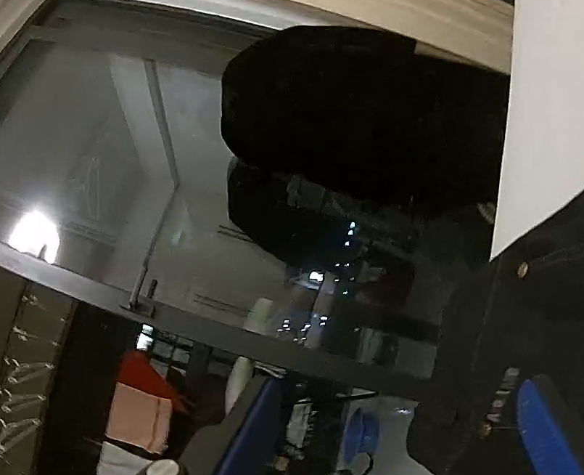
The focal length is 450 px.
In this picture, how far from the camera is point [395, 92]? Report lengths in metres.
The camera is 1.259 m from point [395, 92].
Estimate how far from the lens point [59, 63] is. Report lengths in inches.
I'd estimate 73.9 in.
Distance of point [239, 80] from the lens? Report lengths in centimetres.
Close to 127.6 cm.
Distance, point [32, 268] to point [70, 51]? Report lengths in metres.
Best guess: 1.280 m.
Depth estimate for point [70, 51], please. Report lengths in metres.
I'd estimate 1.904 m.
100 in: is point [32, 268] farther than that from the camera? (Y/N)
N
